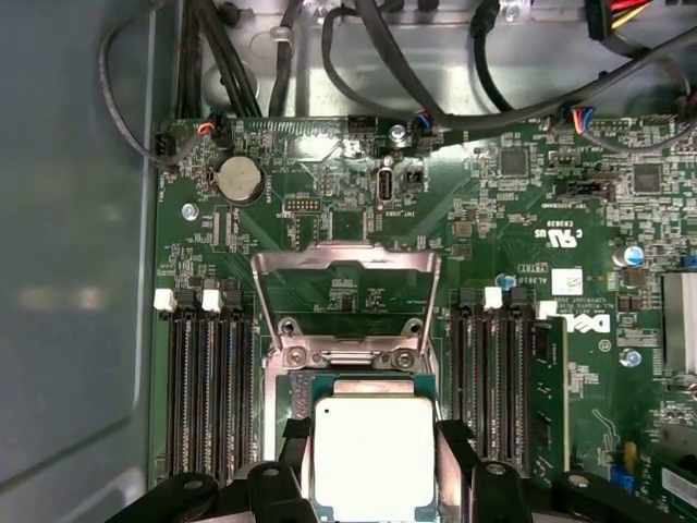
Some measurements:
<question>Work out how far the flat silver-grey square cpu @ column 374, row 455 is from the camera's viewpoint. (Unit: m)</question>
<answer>Its depth is about 0.145 meters.</answer>
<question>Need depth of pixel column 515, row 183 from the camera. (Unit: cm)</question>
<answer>Roughly 19.1 centimeters from the viewpoint.</answer>
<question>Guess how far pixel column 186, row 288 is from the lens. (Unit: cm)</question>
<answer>I'd estimate 19.5 centimeters.</answer>
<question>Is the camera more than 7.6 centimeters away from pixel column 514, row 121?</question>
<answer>Yes.</answer>
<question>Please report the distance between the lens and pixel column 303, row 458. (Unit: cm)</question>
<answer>Close to 12.2 centimeters.</answer>
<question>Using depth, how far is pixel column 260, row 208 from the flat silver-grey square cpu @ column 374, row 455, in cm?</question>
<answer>~11.4 centimeters</answer>
